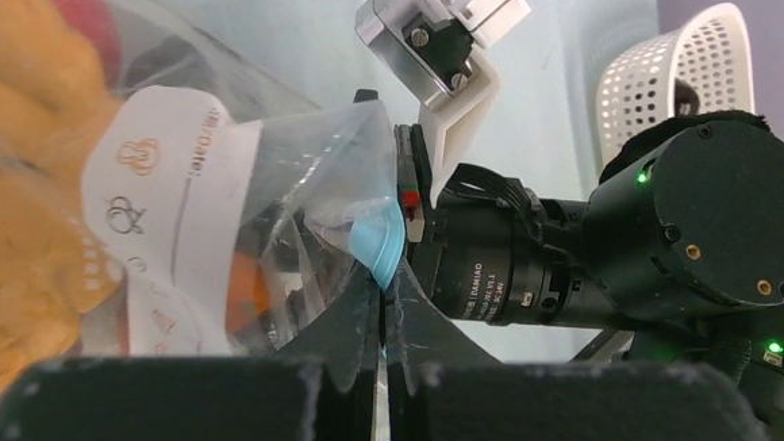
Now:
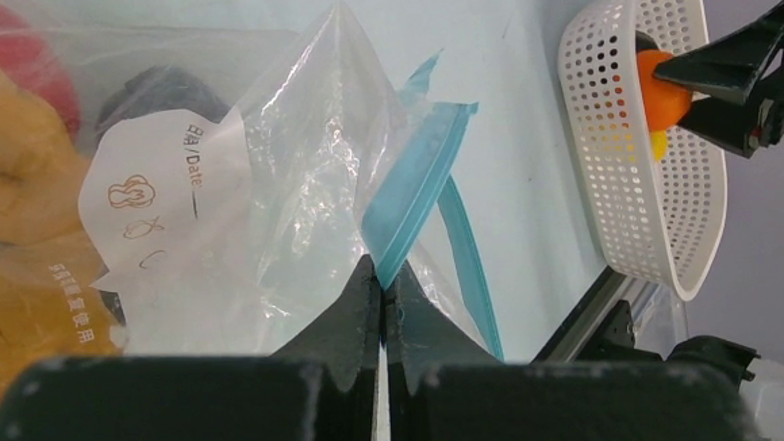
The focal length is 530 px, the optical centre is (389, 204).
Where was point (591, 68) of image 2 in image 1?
[628, 107]
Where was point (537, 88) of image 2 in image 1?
[571, 122]
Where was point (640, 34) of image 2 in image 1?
[681, 81]
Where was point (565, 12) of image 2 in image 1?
[608, 51]
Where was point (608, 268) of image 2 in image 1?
hidden
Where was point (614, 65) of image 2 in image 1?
[651, 106]
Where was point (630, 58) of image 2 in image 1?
[668, 102]
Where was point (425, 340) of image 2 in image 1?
on the gripper
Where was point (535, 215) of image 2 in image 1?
hidden
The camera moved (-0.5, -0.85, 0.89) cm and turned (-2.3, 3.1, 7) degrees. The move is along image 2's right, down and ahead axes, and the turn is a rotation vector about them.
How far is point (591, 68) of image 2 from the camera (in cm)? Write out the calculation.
Same point in image 1: (628, 107)
Lens distortion: small
Corrected for the turn = (628, 107) rotated by (2.3, -3.1, -7) degrees = (582, 61)
Disparity in x = 582 - 591 = -9 px, too small to triangulate
Estimated depth ~ 49.9 cm
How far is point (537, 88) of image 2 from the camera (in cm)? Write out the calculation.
Same point in image 1: (571, 122)
Lens distortion: small
Corrected for the turn = (571, 122) rotated by (2.3, -3.1, -7) degrees = (528, 82)
Disparity in x = 528 - 537 = -9 px, too small to triangulate
Estimated depth ~ 51.0 cm
